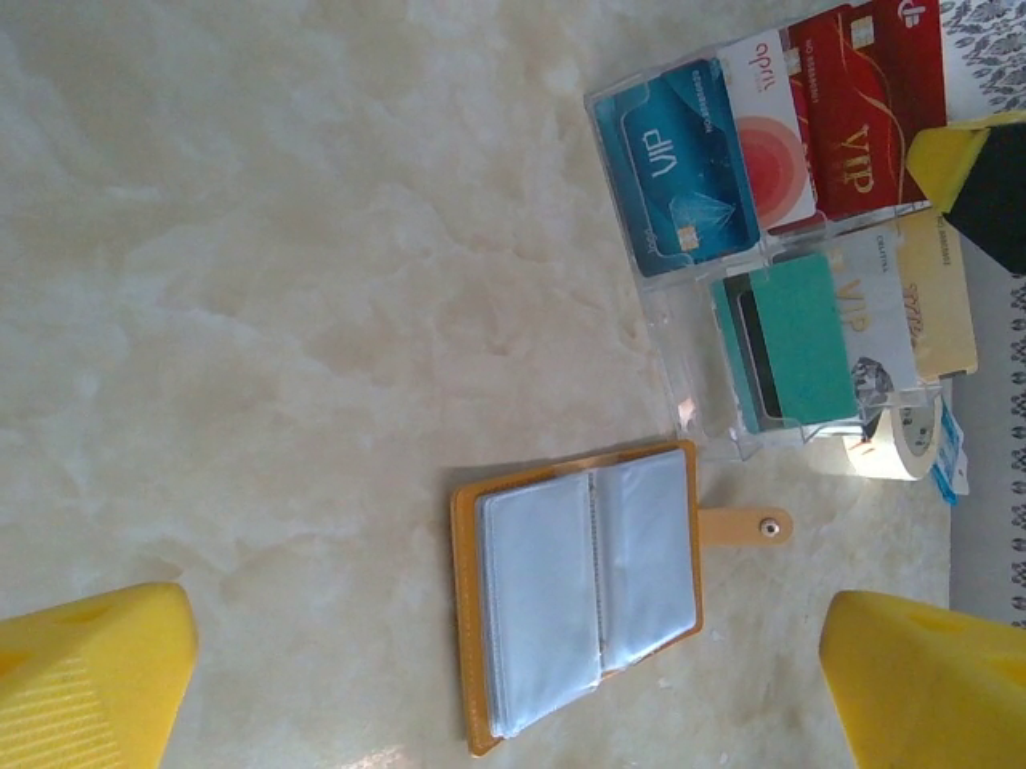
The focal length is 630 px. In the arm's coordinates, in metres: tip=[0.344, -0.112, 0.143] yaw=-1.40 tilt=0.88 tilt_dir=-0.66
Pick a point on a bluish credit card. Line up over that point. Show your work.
Bluish credit card: pixel (682, 193)
Spot straight below the gripper: (221, 529)
Gap right in the picture ≈ 0.190 m
Gap up in the picture ≈ 0.146 m
Picture right, in the arm's axes = (cos(yaw), sin(yaw)) = (cos(-1.40), sin(-1.40)) = (0.170, -0.985)
Picture up, in the arm's axes = (-sin(yaw), cos(yaw)) = (0.985, 0.170)
Move = gap right · picture right + gap up · picture up = 0.190 · (0.170, -0.985) + 0.146 · (0.985, 0.170) = (0.176, -0.162) m
New position = tip + move = (0.344, -0.112) + (0.176, -0.162) = (0.520, -0.274) m
Length of the move = √(0.176² + (-0.162)²) = 0.239 m
Lined up already (within 0.02 m)? 0.239 ≥ 0.02, so no
